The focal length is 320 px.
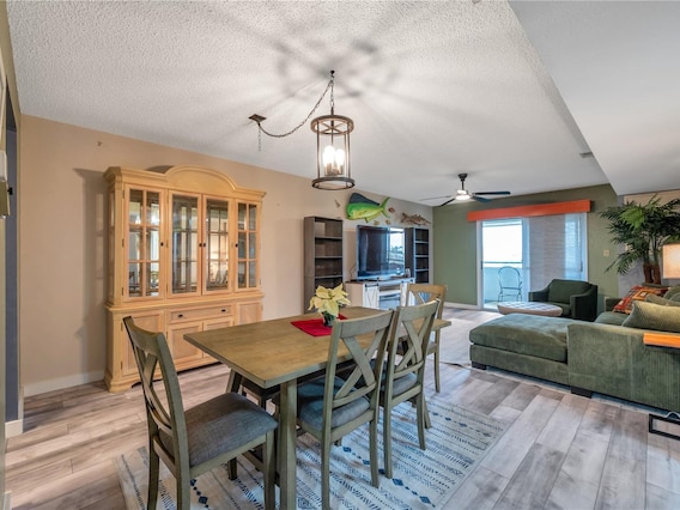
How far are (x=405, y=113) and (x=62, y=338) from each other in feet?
12.1

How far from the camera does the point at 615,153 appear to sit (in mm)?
3251

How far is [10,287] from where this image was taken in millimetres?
2239

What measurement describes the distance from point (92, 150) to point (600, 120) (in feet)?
14.5

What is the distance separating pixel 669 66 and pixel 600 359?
211 cm

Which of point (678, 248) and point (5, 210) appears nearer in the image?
point (5, 210)

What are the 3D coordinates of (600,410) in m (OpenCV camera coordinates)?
(2.03, 1.21, 2.51)

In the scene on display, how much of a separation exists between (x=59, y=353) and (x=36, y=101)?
2153mm

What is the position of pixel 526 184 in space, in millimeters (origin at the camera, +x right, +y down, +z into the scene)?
(3183, -1197, 5508)

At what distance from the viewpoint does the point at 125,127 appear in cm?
309

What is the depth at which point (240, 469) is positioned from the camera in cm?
189

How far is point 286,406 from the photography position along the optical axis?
4.97 ft

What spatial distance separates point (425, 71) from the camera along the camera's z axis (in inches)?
84.7

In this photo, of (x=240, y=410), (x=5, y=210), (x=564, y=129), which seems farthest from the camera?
(x=564, y=129)

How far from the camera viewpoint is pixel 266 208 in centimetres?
449

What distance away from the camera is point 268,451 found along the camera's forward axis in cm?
150

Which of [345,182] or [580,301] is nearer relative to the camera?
[345,182]

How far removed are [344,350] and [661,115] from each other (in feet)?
9.51

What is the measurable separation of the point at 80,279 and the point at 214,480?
7.83 ft

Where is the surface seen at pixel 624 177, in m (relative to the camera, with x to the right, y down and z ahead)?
(3.72, -1.01, 4.21)

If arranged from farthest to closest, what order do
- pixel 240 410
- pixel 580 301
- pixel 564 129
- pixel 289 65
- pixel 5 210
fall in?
pixel 580 301 > pixel 564 129 > pixel 289 65 > pixel 240 410 > pixel 5 210

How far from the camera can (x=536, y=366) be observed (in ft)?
9.82

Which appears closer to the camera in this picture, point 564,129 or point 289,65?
point 289,65
